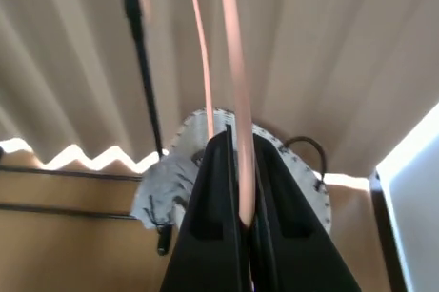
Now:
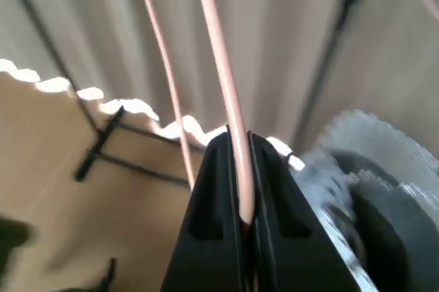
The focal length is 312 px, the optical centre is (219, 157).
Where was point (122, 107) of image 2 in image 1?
out of view
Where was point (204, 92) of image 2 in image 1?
[73, 118]
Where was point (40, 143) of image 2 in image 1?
out of view
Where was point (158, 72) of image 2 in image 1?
[18, 107]
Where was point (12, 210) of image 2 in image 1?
out of view
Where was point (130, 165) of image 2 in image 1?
[16, 207]
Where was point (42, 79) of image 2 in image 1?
out of view
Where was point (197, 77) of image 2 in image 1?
[60, 104]
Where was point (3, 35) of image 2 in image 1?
out of view
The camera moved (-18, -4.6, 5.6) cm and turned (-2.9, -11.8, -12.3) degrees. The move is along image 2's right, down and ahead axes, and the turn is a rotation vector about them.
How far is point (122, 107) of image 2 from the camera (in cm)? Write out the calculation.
Match in image 1: out of view, so can't triangulate
Depth by eye ≈ 137.9 cm
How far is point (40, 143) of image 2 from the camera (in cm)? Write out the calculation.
Match in image 1: out of view, so can't triangulate
Depth by eye ≈ 131.8 cm
